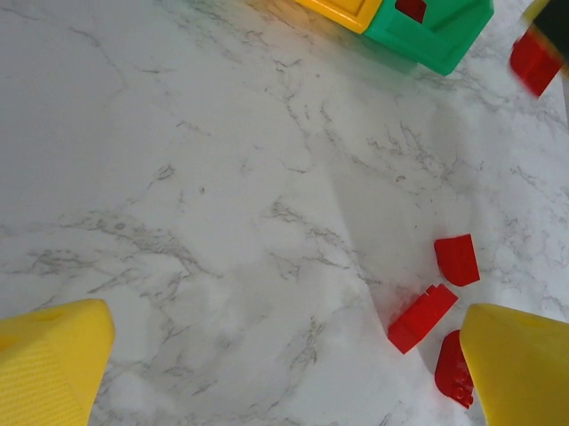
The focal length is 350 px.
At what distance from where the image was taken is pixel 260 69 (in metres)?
0.281

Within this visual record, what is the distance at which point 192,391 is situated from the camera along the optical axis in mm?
216

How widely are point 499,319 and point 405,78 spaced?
1.148 ft

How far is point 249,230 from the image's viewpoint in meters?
0.253

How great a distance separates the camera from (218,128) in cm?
25.3

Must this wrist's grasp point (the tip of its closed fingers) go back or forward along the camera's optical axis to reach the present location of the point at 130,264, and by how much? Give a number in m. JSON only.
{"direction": "forward", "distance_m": 0.114}

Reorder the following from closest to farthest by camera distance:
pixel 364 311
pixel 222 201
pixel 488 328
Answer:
pixel 488 328 → pixel 222 201 → pixel 364 311

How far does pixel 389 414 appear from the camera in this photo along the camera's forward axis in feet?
0.955

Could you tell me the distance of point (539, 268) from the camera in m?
0.456

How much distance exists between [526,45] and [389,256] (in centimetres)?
19.1

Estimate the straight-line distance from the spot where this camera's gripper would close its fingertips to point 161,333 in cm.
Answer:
14.6

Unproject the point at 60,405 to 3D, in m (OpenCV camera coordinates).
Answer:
(-0.049, 0.043, 0.076)

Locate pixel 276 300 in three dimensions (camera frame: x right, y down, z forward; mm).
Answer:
(-5, 65, 255)

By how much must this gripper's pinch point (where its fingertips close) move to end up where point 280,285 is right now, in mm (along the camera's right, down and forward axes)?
(-3, 25, 163)

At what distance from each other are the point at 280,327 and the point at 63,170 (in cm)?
17.4

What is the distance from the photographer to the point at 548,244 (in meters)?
0.480

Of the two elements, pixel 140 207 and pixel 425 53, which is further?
pixel 425 53

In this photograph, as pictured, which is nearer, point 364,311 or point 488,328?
point 488,328

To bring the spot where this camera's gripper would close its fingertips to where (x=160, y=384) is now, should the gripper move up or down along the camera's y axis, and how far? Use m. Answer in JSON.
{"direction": "down", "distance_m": 0.074}

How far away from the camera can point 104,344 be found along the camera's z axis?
9.2 centimetres

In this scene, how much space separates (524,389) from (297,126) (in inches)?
9.70

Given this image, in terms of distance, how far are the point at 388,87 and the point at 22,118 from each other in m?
0.313

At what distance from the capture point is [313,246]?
0.916 ft

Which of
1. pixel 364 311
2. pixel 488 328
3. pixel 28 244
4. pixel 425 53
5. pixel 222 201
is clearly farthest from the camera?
pixel 425 53

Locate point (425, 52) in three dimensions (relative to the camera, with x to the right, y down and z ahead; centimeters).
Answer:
(14.0, -15.6, 33.9)

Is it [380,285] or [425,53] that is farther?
[425,53]
